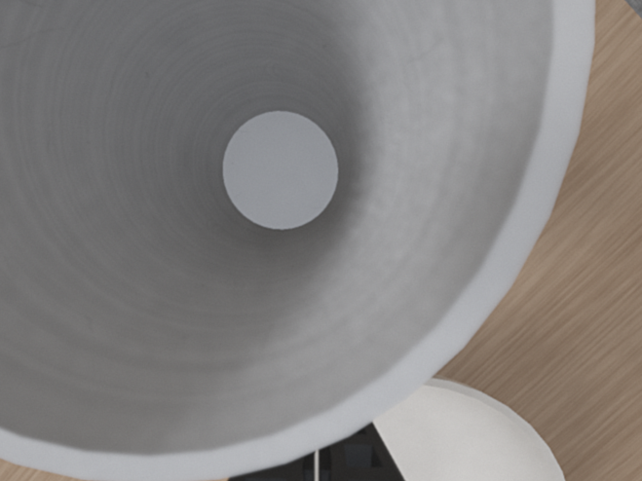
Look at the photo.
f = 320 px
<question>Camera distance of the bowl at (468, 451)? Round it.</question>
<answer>As far as I can tell, the bowl at (468, 451) is 14 cm from the camera.</answer>
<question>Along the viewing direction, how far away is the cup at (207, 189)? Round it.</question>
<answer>Looking through the camera, the cup at (207, 189) is about 11 cm away.</answer>
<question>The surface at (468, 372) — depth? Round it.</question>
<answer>The camera's distance to the surface at (468, 372) comes out to 14 cm.</answer>
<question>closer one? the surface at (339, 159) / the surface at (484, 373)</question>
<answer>Weighing the surface at (339, 159) against the surface at (484, 373) for camera distance, the nearer is the surface at (339, 159).</answer>
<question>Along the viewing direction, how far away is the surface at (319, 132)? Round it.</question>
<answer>The surface at (319, 132) lies at roughly 13 cm from the camera.</answer>
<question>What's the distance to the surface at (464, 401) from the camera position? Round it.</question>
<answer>From the lens, the surface at (464, 401) is about 13 cm away.</answer>
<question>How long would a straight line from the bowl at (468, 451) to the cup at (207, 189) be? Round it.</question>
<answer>The segment joining the bowl at (468, 451) and the cup at (207, 189) has a length of 16 cm.</answer>
